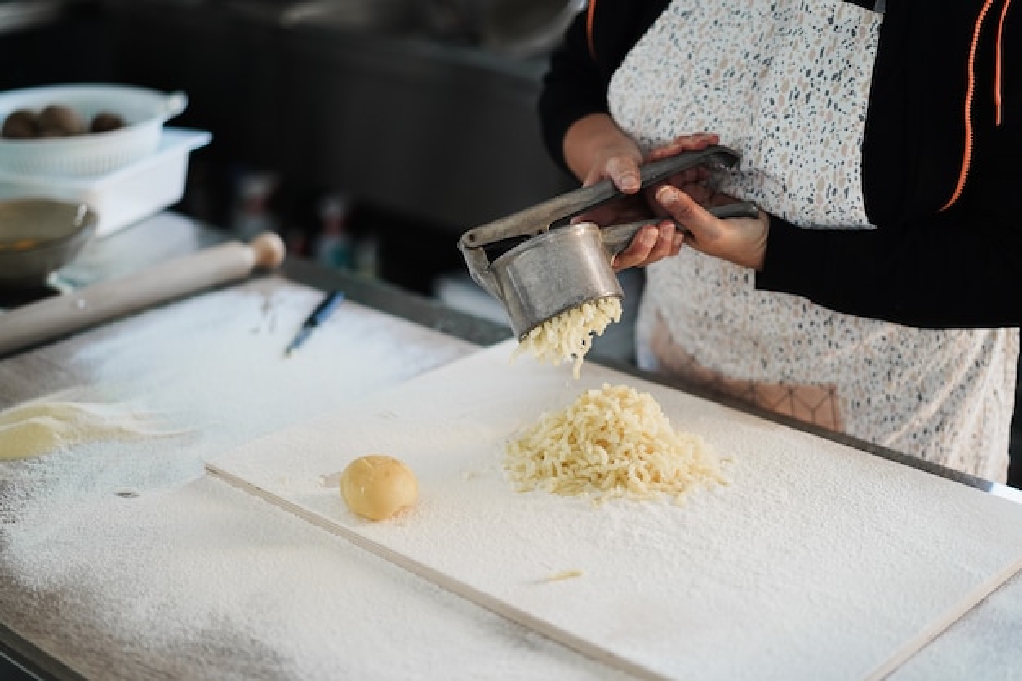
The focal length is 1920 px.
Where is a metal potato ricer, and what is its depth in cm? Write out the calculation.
Pixel: (567, 250)
Edges: (482, 286), (737, 159)
Size in the image = sqrt((737 - 482)^2 + (286 - 159)^2) = 285 px
Actual size ≈ 22.6 cm
Depth = focal length * actual size / size in the image = 1920 * 22.6 / 285 = 152.3 cm
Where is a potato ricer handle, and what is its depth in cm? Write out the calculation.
Pixel: (580, 204)
Edges: (459, 247), (730, 149)
Size in the image = sqrt((730 - 459)^2 + (247 - 149)^2) = 288 px
Actual size ≈ 23.8 cm
Depth = focal length * actual size / size in the image = 1920 * 23.8 / 288 = 158.7 cm
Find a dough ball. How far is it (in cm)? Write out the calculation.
Pixel: (377, 487)
Edges: (342, 485), (417, 487)
Size in the image = sqrt((417 - 342)^2 + (487 - 485)^2) = 75 px
Actual size ≈ 5.9 cm
Depth = focal length * actual size / size in the image = 1920 * 5.9 / 75 = 151.0 cm
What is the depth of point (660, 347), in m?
1.899
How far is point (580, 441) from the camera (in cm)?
158.2
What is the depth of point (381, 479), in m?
1.506
